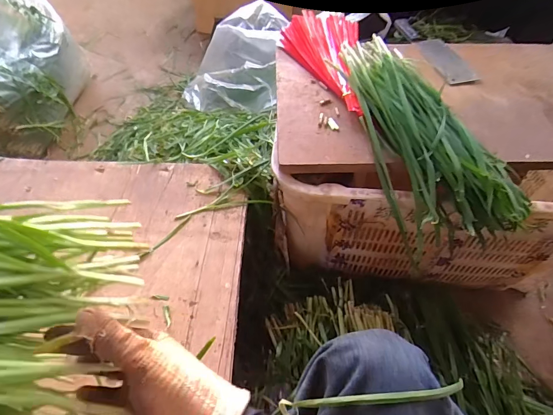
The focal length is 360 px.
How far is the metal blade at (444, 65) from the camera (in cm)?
76.2
